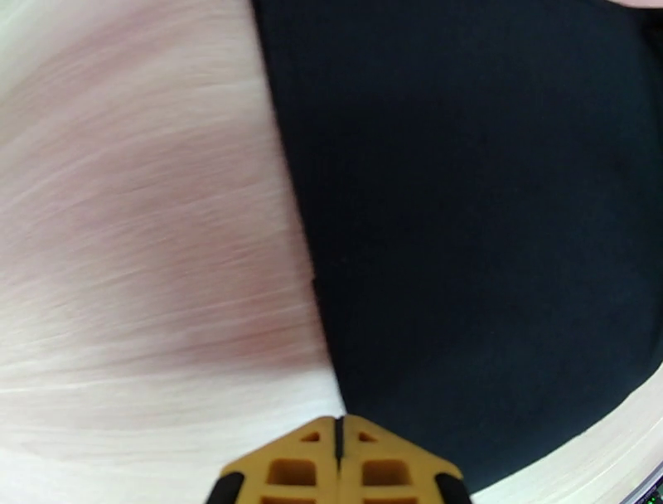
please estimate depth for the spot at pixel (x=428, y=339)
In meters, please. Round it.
Relative to the camera, the spot at pixel (x=428, y=339) sits at a depth of 0.12 meters.

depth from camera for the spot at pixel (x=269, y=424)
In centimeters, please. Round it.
In camera coordinates, the spot at pixel (x=269, y=424) has a depth of 12 centimeters.

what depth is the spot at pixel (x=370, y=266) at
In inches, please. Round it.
In camera coordinates, the spot at pixel (x=370, y=266) has a depth of 4 inches.

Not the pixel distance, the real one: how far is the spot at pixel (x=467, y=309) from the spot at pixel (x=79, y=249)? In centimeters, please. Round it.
As the crow flies, the spot at pixel (x=467, y=309) to the spot at pixel (x=79, y=249) is 15 centimeters.

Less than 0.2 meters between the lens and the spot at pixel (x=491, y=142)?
Yes.

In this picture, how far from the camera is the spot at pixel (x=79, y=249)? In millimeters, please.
The estimated depth of the spot at pixel (x=79, y=249) from the camera is 106 millimeters.

